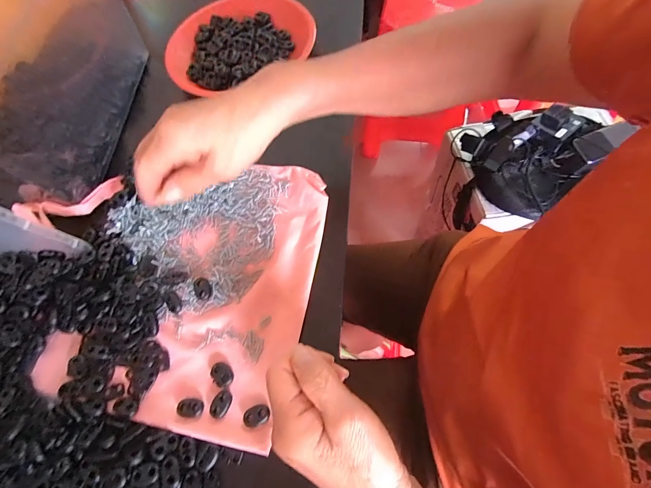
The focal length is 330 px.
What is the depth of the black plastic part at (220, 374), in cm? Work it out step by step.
Endpoints: (222, 361), (222, 387)
Real span: about 2.2 cm
Span in the image = 387 - 361 = 26 px
Depth = focal length * real span / span in the image = 330 * 2.2 / 26 = 27.9 cm
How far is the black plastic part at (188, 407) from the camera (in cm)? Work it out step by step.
Endpoints: (176, 408), (204, 408)
Real span: about 2.3 cm
Span in the image = 204 - 176 = 28 px
Depth = focal length * real span / span in the image = 330 * 2.3 / 28 = 27.1 cm
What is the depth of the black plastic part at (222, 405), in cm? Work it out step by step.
Endpoints: (228, 390), (213, 417)
Real span: about 2.6 cm
Span in the image = sqrt((228 - 213)^2 + (417 - 390)^2) = 31 px
Depth = focal length * real span / span in the image = 330 * 2.6 / 31 = 27.7 cm
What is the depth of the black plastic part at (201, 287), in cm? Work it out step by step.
Endpoints: (202, 277), (202, 300)
Real span: about 2.2 cm
Span in the image = 300 - 277 = 23 px
Depth = focal length * real span / span in the image = 330 * 2.2 / 23 = 31.6 cm
